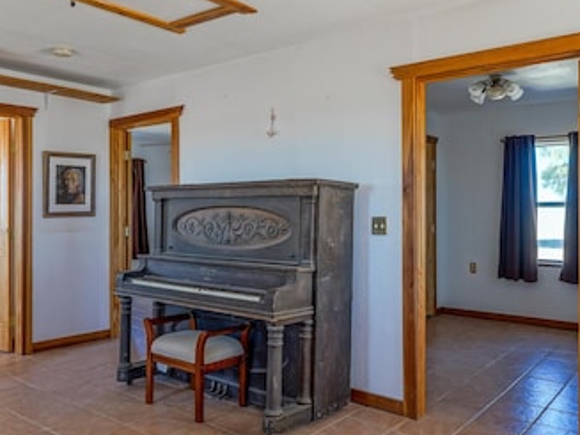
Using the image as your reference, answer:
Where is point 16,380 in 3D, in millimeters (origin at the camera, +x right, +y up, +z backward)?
(-1902, -1143, -3994)

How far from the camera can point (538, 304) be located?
5698 mm

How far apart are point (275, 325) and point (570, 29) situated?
6.86 feet

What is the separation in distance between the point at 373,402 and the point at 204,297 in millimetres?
1199

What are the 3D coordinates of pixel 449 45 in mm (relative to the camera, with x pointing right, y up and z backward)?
(897, 961, -3025)

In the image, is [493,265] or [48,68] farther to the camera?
[493,265]

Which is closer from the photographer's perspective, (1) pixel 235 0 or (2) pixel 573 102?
(1) pixel 235 0

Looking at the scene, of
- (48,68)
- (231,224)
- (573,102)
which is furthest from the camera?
(573,102)

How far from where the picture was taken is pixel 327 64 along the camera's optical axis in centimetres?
357

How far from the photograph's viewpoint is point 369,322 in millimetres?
3351

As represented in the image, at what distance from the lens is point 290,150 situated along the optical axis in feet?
12.4

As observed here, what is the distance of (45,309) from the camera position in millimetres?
4867

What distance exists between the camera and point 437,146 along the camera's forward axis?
637cm

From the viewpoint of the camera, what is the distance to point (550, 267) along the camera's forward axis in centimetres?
564

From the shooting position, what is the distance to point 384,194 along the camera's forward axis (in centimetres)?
329

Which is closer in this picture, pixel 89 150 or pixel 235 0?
pixel 235 0

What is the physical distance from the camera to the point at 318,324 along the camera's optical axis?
3.15 m

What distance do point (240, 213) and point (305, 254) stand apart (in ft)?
1.99

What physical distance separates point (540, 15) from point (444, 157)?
3773mm

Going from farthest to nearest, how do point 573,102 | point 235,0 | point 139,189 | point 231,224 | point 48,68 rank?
point 139,189
point 573,102
point 48,68
point 231,224
point 235,0

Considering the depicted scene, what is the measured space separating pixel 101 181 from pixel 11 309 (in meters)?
1.34

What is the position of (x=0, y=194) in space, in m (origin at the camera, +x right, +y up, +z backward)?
(-2.41, 0.19, -4.77)

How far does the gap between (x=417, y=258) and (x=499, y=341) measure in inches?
93.9
